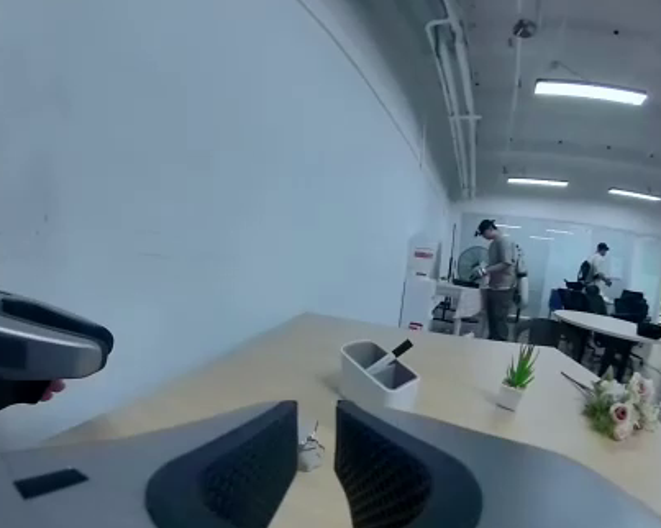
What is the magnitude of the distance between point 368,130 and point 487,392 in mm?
1594

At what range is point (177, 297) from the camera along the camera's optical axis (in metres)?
0.593

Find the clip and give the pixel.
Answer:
(312, 448)

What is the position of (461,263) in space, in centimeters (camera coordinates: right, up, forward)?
(246.5, 3.7, 439.3)

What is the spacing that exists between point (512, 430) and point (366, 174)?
59.06 inches

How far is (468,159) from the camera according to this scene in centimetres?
383.7

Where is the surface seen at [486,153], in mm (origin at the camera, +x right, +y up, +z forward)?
(3225, 2315, 4514)

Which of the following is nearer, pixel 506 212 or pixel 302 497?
pixel 302 497

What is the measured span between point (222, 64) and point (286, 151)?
0.380 meters

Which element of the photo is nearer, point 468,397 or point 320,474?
point 320,474

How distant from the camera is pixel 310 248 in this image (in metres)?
1.105

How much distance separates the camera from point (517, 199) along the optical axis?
4259 millimetres

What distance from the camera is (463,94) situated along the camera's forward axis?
234.7 centimetres

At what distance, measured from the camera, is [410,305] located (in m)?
2.588

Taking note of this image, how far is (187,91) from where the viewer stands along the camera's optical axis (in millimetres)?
546

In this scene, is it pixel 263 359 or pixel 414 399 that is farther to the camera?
pixel 263 359

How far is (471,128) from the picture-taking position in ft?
9.222

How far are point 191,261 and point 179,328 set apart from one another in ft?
0.625
